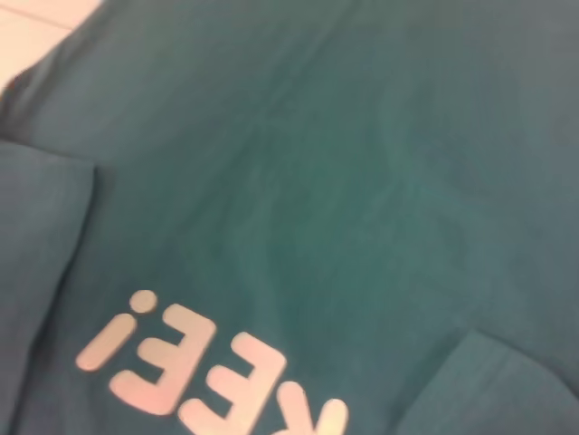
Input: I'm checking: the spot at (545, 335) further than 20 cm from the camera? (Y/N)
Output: Y
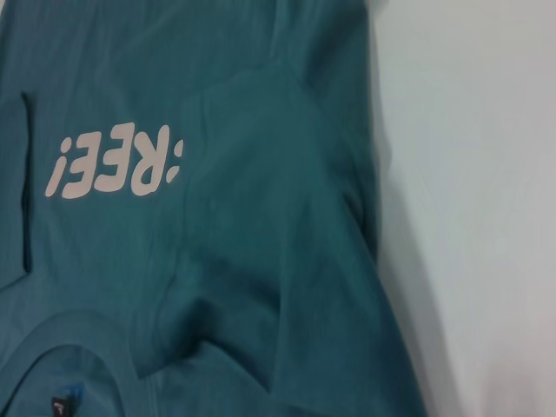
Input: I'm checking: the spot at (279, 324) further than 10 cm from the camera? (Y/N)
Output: Y
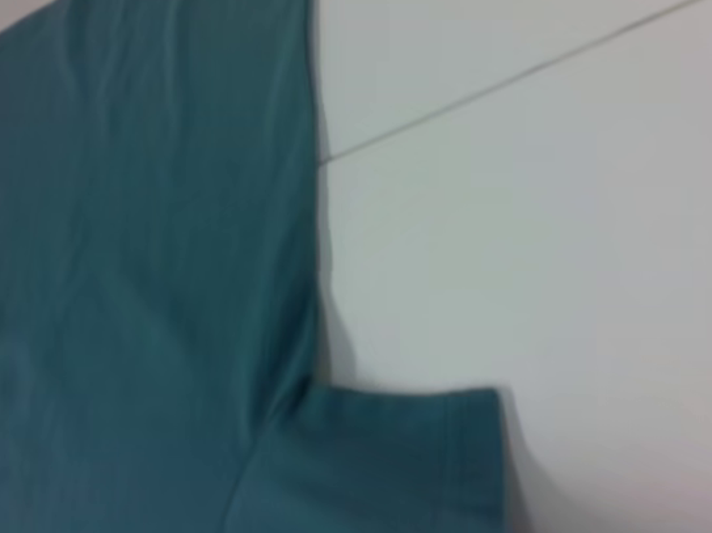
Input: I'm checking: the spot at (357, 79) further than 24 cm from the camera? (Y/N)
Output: Y
